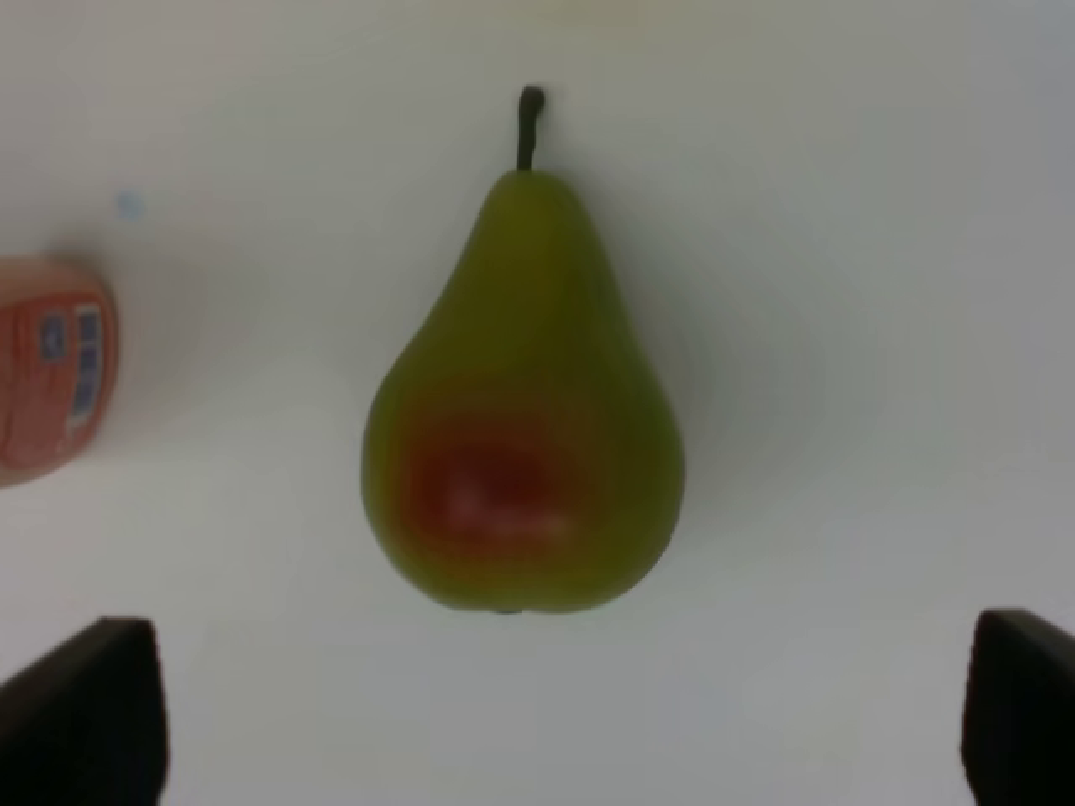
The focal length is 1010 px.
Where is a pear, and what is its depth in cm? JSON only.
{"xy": [521, 422], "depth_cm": 19.8}
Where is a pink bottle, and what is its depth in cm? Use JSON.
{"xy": [52, 370], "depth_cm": 23.9}
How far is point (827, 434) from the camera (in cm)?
25.9
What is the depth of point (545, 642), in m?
0.273
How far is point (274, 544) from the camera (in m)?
0.274
